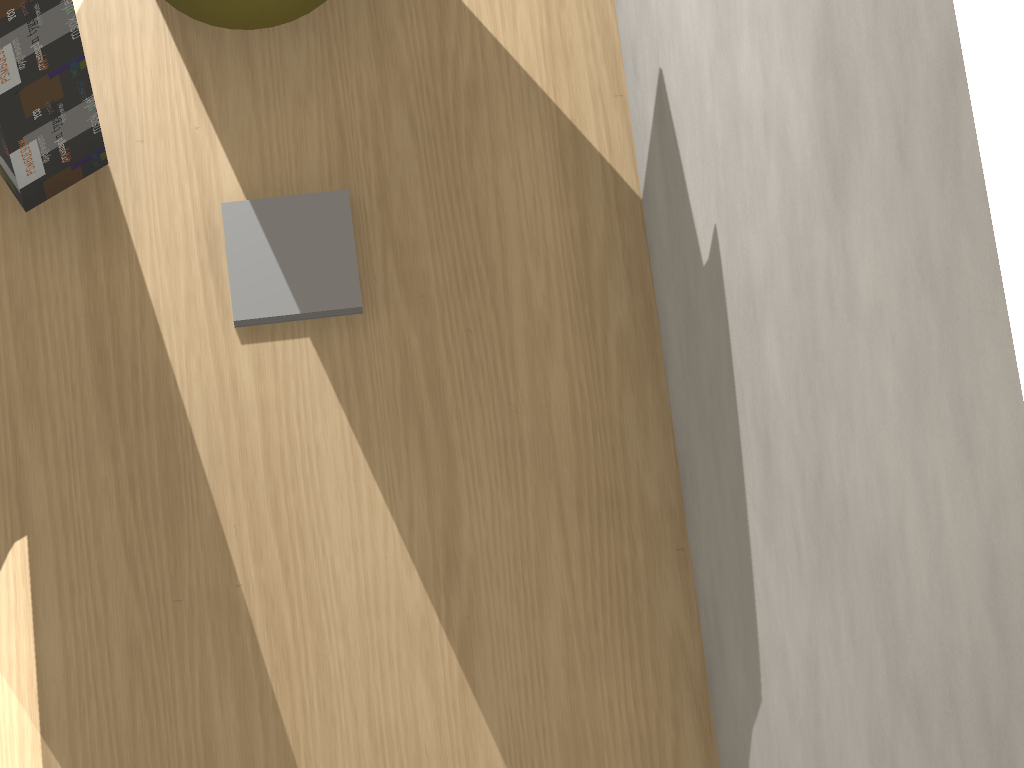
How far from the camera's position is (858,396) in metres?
0.816

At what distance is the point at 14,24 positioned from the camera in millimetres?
1148

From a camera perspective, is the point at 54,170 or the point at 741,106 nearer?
the point at 741,106

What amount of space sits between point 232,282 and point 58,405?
78 millimetres

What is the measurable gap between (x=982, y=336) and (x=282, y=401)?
2.029ft

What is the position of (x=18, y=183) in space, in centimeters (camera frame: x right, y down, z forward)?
(-17.9, -7.3, 125.1)

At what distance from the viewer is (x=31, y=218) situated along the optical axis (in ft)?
4.184

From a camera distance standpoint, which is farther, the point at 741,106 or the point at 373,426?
the point at 373,426

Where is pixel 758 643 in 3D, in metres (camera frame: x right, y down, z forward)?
(0.076, 0.080, 1.060)

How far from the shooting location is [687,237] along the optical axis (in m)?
1.144

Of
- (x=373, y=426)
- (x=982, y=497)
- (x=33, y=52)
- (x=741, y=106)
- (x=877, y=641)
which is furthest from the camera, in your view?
(x=373, y=426)

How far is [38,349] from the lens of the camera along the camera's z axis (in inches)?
49.48

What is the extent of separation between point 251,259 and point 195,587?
0.125 metres

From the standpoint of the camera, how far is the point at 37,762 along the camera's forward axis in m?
1.202

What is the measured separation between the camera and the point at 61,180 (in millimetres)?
1270

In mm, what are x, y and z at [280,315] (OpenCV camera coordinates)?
(-84, -25, 1256)

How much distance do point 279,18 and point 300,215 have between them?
0.082 m

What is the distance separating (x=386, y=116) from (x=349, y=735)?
0.786 feet

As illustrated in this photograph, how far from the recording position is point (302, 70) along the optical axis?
1299 millimetres

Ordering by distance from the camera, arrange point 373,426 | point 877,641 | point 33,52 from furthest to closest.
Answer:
point 373,426, point 33,52, point 877,641

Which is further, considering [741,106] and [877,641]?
[741,106]

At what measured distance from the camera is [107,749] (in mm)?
1204
